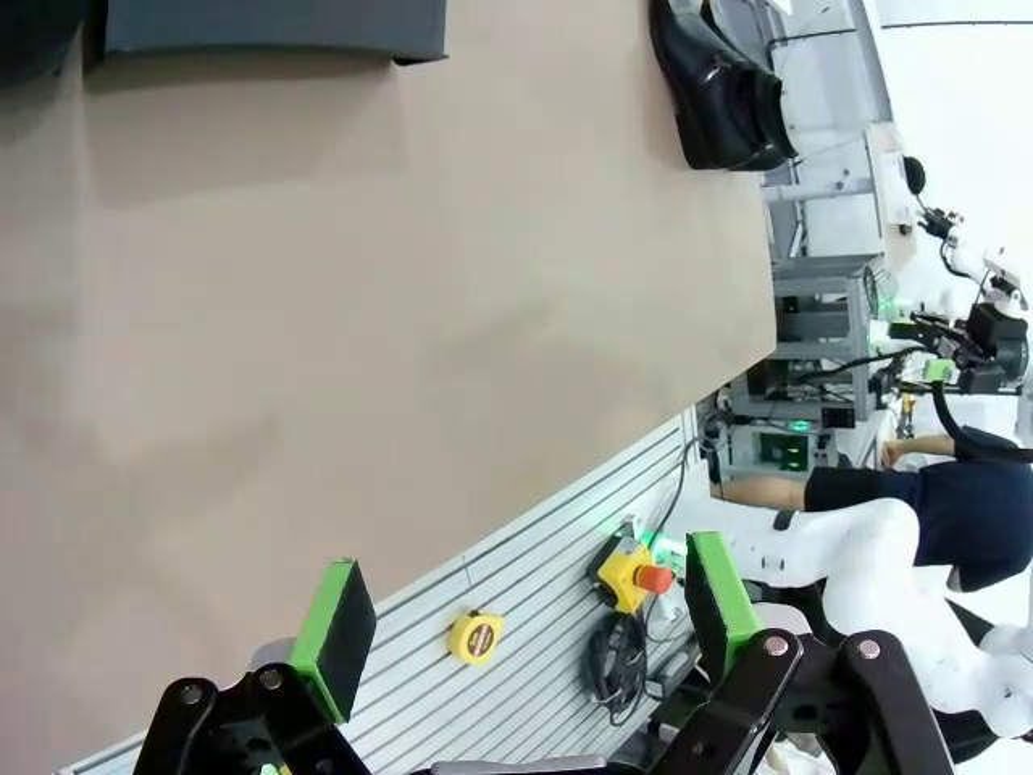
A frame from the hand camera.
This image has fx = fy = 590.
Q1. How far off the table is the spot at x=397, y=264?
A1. ~0.000 meters

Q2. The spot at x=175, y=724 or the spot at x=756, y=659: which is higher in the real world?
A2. the spot at x=756, y=659

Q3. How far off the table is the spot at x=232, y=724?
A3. ~0.240 meters

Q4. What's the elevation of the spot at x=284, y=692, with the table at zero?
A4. ~0.243 meters

